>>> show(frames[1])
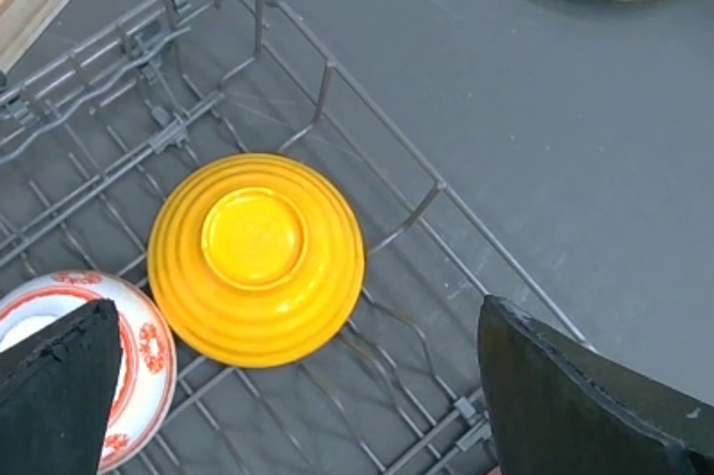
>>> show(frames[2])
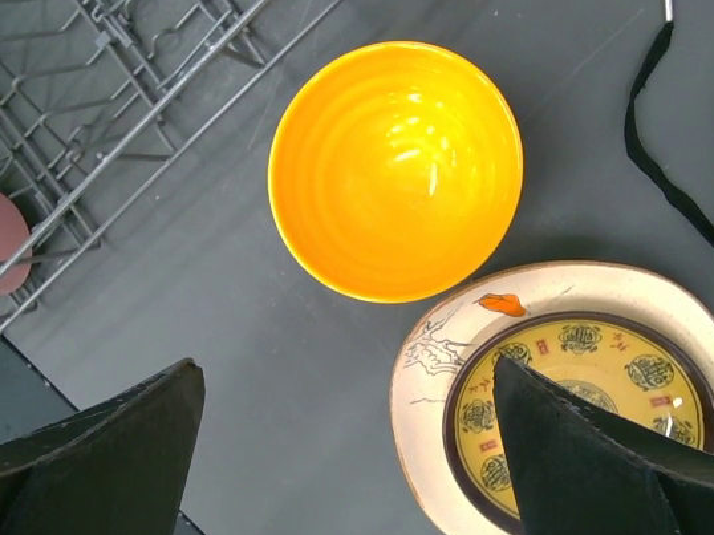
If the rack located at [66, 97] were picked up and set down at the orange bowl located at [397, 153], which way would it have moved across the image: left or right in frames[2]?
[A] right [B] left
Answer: [A] right
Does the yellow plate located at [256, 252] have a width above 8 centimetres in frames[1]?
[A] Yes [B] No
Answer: [A] Yes
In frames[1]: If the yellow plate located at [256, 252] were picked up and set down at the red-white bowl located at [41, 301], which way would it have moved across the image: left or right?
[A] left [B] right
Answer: [A] left
